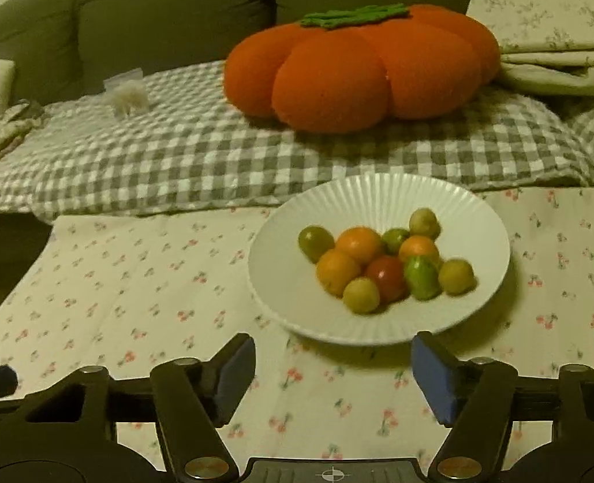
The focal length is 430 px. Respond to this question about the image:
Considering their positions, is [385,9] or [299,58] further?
[385,9]

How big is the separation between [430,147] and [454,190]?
0.090 meters

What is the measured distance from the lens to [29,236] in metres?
0.614

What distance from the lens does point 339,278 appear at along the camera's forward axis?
32.7 cm

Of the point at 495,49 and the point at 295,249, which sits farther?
the point at 495,49

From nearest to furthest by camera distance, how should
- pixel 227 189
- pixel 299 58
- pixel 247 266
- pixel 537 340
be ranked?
pixel 537 340 < pixel 247 266 < pixel 299 58 < pixel 227 189

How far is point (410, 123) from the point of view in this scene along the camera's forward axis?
47.3 cm

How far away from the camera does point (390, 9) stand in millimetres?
507

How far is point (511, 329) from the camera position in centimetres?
28.8

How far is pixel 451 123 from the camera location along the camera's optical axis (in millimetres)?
461

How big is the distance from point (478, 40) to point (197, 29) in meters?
0.693

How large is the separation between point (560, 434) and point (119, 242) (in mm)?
507

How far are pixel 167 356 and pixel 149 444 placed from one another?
0.086 meters

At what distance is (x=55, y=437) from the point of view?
0.198ft

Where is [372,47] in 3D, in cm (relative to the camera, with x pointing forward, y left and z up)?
(43.1, -7.8, 21.2)

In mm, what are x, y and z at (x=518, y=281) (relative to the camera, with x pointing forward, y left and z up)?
(324, -183, -34)

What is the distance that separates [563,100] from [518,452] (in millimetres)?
559

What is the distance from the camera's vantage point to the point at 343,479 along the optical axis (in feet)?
0.181

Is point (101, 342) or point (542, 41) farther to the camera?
point (542, 41)

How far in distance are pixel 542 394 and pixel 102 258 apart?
487 millimetres

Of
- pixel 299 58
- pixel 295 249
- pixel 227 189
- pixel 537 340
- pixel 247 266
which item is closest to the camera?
pixel 537 340

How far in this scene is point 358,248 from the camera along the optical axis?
0.346 m

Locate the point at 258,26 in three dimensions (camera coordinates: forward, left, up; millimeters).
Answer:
(895, 95, 486)
